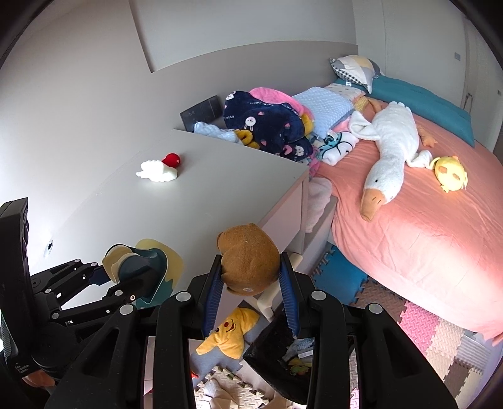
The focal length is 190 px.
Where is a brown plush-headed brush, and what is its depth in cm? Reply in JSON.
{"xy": [248, 258], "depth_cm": 10.5}
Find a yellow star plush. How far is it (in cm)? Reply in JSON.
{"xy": [228, 333], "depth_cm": 72.7}
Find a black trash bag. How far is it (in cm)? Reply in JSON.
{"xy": [280, 353], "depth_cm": 66.5}
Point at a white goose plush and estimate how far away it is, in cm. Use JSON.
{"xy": [390, 148], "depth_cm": 60.7}
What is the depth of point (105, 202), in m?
0.383
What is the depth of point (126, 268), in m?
0.131
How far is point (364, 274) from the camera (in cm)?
85.3
